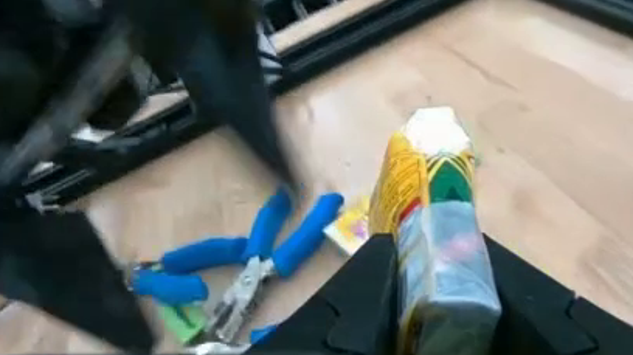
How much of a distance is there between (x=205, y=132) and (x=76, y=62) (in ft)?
1.400

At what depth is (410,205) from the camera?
0.338ft

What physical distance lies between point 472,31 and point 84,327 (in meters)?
0.478

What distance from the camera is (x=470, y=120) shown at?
419 millimetres

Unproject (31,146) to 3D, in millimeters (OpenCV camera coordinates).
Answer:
(-92, -10, 176)

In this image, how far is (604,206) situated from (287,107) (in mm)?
348

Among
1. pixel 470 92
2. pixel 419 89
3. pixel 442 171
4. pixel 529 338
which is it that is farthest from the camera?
pixel 419 89

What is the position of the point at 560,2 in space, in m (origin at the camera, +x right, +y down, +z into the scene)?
(0.251, -0.180, 0.487)

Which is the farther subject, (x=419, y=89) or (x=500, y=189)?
(x=419, y=89)

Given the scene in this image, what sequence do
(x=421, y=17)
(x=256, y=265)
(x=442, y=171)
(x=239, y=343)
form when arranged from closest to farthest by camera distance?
(x=442, y=171) < (x=239, y=343) < (x=256, y=265) < (x=421, y=17)

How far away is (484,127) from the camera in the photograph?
403 millimetres

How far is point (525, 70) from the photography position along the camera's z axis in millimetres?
440

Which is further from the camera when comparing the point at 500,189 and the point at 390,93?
the point at 390,93

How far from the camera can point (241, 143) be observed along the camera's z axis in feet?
0.483

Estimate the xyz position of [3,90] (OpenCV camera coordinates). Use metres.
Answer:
(-0.092, -0.026, 0.160)

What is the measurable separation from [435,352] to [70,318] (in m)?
0.127

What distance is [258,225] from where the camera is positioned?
0.396 metres

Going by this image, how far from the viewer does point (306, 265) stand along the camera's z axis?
37.2cm

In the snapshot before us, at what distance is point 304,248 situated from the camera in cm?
37.0

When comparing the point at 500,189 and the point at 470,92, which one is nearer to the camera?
the point at 500,189

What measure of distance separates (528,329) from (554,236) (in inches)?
10.47

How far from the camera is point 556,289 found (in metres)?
0.074

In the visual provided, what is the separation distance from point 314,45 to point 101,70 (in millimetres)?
465
